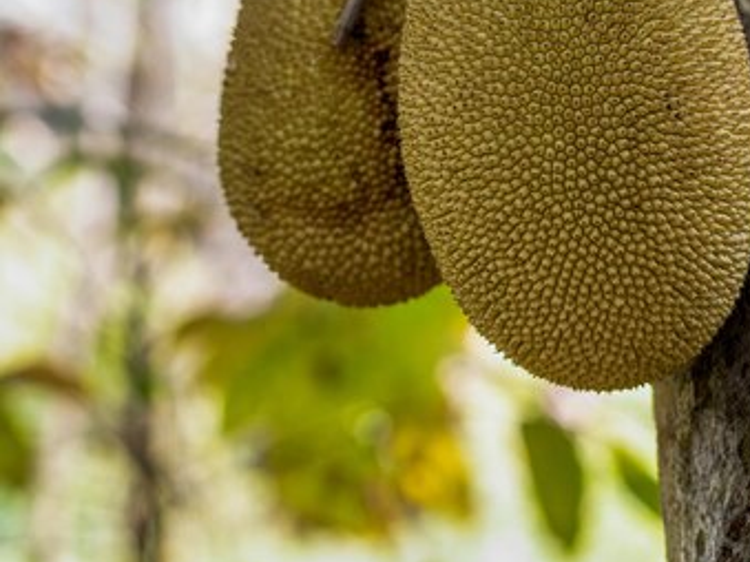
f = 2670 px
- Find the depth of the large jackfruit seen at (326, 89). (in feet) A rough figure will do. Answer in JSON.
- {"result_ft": 5}
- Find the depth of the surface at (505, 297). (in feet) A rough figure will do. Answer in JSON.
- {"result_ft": 5}
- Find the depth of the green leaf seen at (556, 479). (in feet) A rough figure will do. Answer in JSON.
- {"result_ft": 7}
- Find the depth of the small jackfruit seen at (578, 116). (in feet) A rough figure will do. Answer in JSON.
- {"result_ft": 5}
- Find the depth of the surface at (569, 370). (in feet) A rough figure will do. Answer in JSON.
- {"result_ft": 5}
